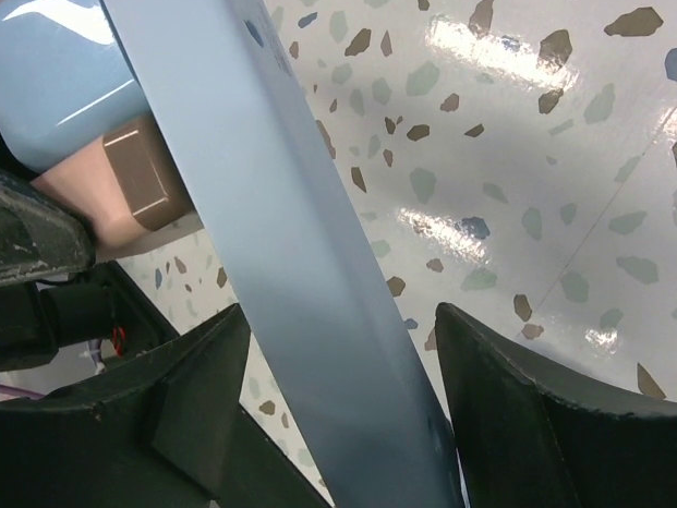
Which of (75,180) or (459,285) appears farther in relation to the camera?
(459,285)

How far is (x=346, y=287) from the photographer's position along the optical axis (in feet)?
0.307

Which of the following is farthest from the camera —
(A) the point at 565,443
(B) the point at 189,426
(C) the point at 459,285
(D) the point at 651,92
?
(C) the point at 459,285

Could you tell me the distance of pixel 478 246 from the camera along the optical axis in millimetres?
225

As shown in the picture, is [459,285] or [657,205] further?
[459,285]

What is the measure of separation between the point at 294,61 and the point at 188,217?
21.0 cm

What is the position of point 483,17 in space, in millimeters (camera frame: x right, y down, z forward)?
(71, -116, 210)

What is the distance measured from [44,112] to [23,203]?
23 mm

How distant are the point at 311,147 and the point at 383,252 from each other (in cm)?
15.9

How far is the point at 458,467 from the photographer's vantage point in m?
0.115

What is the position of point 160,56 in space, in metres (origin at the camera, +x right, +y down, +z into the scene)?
(-0.038, -0.042, 0.092)

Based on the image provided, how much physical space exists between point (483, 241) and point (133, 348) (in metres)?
0.389

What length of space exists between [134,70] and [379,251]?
18.2cm

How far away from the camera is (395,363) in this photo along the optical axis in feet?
0.318

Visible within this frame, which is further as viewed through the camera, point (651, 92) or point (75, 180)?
point (651, 92)

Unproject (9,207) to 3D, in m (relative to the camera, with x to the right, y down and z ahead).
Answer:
(-0.076, -0.011, 0.099)

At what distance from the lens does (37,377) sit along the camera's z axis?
573 millimetres

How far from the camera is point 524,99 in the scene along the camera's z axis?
0.665 feet

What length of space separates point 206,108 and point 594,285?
18.3cm

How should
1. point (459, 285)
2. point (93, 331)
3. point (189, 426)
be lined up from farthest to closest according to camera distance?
point (93, 331) > point (459, 285) > point (189, 426)

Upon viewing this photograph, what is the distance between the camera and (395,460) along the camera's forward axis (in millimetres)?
98

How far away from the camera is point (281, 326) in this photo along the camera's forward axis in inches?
3.75

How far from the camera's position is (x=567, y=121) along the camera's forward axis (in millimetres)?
193
